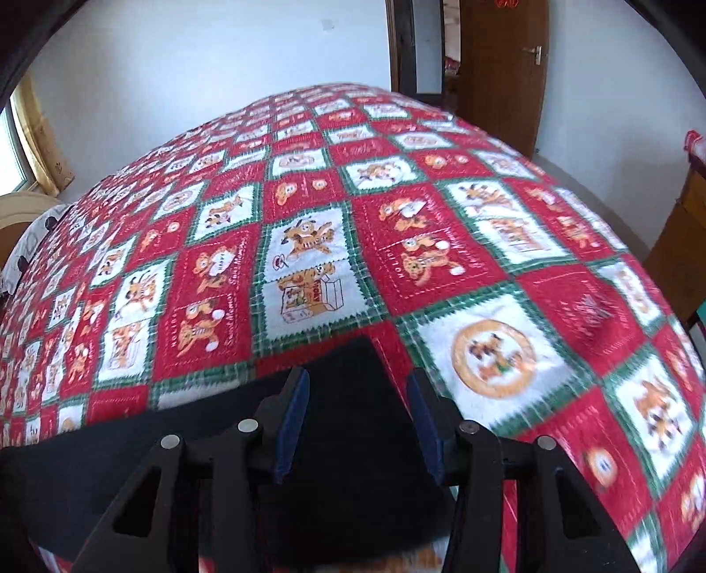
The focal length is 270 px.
Give the pixel coordinates of the bedspread.
Answer: x=441, y=264
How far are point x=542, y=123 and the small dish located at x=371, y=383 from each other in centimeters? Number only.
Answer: no small dish visible
Checking: how far is point x=402, y=419 from my camera right now in centimeters? Number only.
Answer: 13.1
Tell me which of point x=392, y=95 and point x=242, y=139 sits nearer to the lens.
Answer: point x=242, y=139
